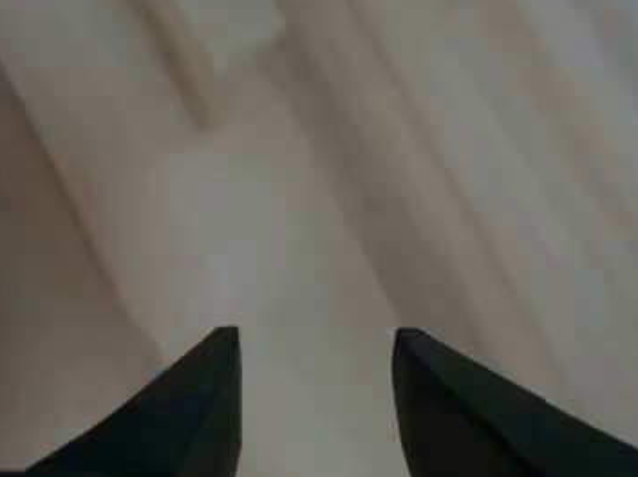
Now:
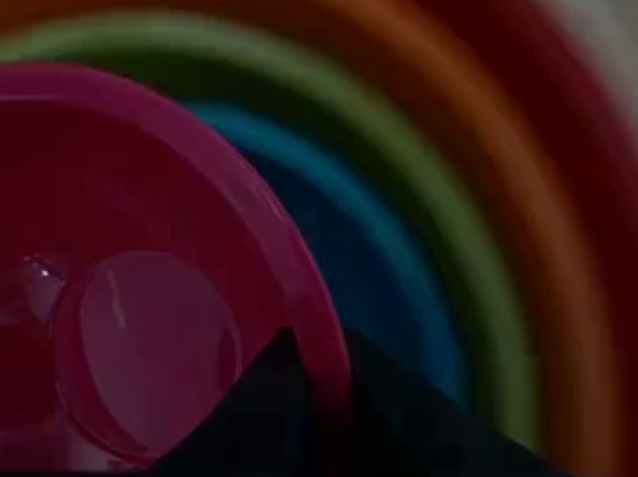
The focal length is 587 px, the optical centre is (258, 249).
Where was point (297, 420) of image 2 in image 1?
on the gripper
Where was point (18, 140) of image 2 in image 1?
out of view
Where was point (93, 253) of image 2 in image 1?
out of view
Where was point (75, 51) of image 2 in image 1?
out of view
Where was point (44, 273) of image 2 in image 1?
out of view
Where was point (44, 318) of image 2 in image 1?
out of view
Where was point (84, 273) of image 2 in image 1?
out of view
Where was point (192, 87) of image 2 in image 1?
out of view
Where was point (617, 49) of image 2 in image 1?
out of view
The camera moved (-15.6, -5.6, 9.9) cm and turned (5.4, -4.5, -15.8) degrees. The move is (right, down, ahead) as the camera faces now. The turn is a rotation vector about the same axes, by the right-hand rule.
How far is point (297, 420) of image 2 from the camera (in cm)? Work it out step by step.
In image 1: it moves with the camera, so can't triangulate
Depth ≈ 6.9 cm
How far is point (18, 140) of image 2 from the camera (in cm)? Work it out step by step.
In image 1: out of view, so can't triangulate
Depth ≈ 11.0 cm
